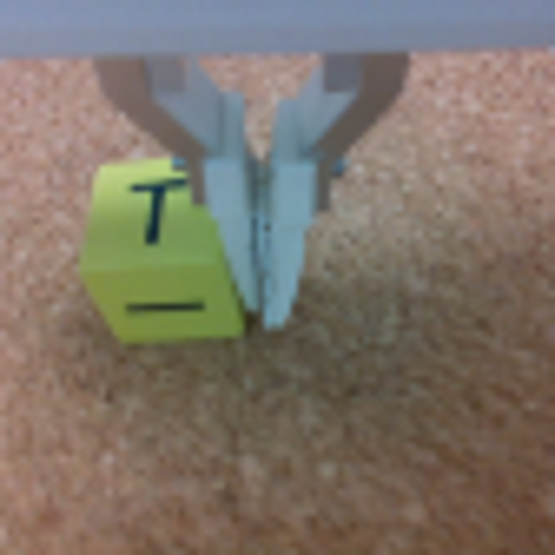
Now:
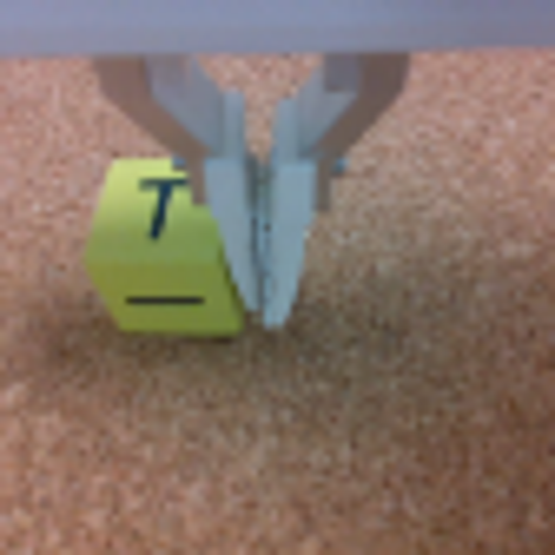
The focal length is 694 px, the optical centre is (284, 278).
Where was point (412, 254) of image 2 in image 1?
[4, 268]
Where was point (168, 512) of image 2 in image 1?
out of view
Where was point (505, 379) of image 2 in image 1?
[34, 399]
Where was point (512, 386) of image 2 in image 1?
[37, 406]
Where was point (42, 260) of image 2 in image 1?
out of view
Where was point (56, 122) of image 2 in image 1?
out of view
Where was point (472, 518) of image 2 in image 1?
out of view
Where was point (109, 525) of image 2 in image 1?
out of view
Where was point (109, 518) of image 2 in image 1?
out of view
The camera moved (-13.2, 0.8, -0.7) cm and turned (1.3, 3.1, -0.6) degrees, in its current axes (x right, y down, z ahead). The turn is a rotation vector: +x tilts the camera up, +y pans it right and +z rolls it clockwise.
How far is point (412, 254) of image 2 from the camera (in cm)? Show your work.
In image 1: (4, 268)
Lens distortion: small
Without the rotation = (4, 268) rotated by (-1.3, -3.1, 0.6) degrees = (-41, 280)
Shift in x = -41 - 412 = -453 px
Pixels from centre = -41 - 284 = -325 px
Depth = (focal length * move right - pixels from centre * move ahead) / shift = (694 * (-13.2) - (-325) * (-0.7)) / (-453) = (-9160.8 - 227.5) / (-453) = -9388.3 / (-453) = 20.7 cm
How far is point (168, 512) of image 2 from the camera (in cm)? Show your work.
In image 1: out of view, so can't triangulate
Estimated depth ≈ 16.4 cm
